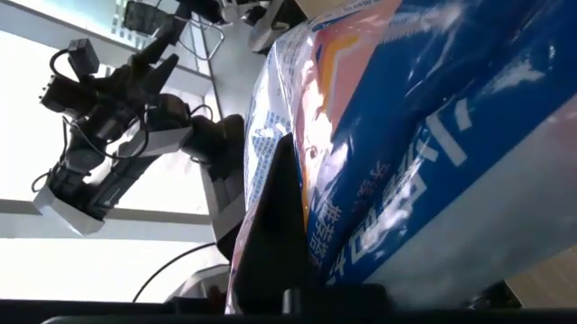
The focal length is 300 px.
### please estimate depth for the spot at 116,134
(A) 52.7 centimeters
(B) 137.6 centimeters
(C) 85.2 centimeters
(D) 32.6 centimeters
A

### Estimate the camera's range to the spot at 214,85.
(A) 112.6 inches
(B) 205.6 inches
A

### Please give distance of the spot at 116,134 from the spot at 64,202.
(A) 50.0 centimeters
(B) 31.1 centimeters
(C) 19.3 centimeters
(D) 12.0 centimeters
C

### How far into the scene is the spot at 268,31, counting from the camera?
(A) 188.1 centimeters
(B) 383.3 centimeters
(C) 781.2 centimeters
A

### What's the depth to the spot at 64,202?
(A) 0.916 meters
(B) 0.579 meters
B

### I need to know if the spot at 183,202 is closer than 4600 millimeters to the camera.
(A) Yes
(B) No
A

